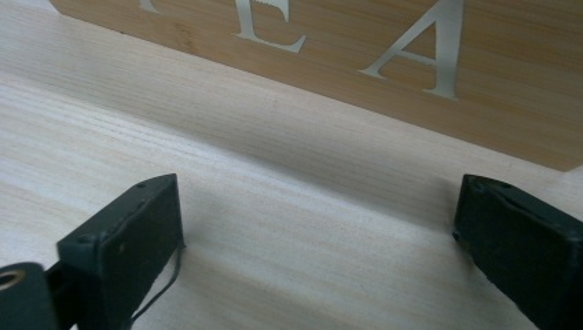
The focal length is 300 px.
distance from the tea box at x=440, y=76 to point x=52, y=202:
139 mm
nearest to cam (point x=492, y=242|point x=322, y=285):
point x=492, y=242
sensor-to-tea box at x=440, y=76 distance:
92 mm
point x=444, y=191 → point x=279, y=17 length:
82 mm
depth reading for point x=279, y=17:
96 mm
